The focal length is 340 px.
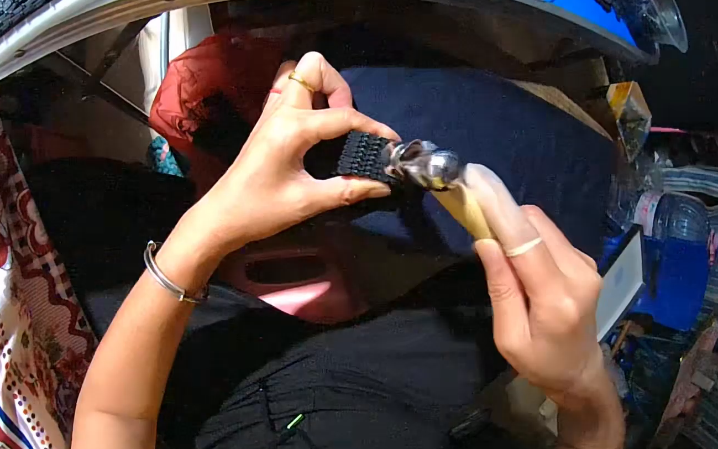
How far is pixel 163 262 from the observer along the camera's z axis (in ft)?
0.654

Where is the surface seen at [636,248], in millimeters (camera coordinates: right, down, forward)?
(815, 44, 755)

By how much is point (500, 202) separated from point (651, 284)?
3.562 feet

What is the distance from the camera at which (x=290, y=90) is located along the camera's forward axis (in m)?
0.194

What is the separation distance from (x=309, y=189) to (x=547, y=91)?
0.241 metres

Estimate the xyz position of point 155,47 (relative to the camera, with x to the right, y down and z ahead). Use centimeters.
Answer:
(-44.7, -41.3, 59.0)

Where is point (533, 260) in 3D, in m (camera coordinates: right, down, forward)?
(0.080, 0.015, 0.141)

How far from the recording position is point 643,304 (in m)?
0.771

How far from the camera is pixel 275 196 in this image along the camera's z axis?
19.3 cm

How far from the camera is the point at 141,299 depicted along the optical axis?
20.4 centimetres

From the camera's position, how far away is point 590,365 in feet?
0.549

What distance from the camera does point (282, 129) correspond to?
184 mm

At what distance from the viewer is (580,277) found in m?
0.139

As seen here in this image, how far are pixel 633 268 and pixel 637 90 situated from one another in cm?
52.8

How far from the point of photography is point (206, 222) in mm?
194
